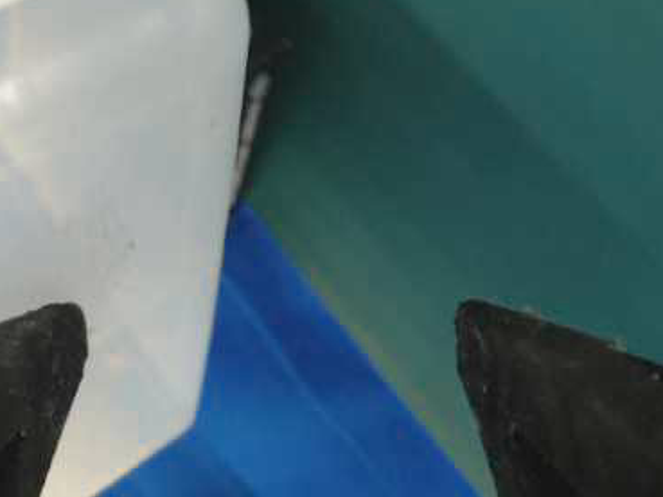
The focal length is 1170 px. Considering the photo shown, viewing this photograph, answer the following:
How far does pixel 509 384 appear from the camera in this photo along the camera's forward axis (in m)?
0.133

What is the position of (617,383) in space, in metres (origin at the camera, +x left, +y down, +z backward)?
(-0.028, 0.013, -0.115)

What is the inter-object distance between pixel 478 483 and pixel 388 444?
0.032 metres

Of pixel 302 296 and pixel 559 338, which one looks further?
pixel 302 296

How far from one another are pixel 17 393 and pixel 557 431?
5.9 centimetres

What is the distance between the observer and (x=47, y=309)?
144mm

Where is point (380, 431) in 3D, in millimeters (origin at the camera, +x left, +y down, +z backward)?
(-16, 62, -392)

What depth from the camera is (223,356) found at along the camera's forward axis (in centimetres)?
39.7

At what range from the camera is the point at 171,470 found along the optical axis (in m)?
0.373

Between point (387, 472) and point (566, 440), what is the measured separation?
0.275 metres

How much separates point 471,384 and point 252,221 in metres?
0.281

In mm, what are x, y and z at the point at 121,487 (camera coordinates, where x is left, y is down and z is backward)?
(67, 76, -367)

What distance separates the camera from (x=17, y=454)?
0.433 feet

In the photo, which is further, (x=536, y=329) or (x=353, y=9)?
(x=353, y=9)

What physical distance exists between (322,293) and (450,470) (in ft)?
0.252

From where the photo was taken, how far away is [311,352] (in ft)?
1.322

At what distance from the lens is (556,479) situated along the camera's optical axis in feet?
0.427

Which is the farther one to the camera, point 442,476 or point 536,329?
point 442,476

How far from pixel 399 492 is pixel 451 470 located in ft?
0.065

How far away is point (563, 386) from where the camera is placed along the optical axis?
11.6 cm

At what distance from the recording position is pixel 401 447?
39.0 cm
